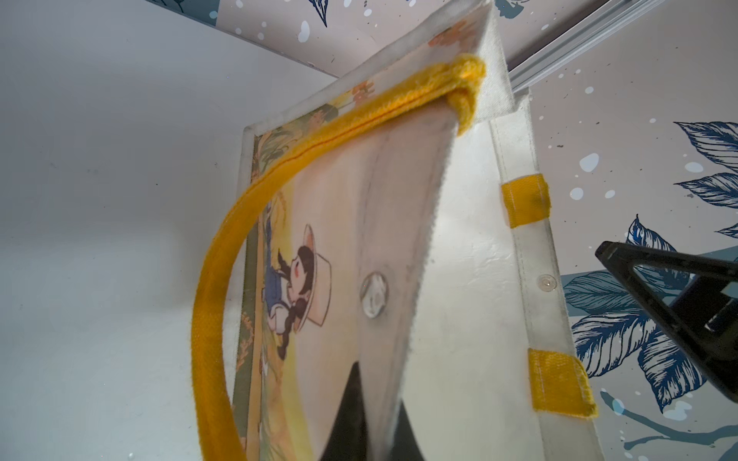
* **the surface at 599,333 observed depth:** 532 millimeters.
* **the surface at 149,202 → the surface at 603,301 length:** 751 millimeters.
* **the surface at 149,202 depth:** 226 millimeters.
* **the surface at 606,68 distance from lens:** 497 millimeters.
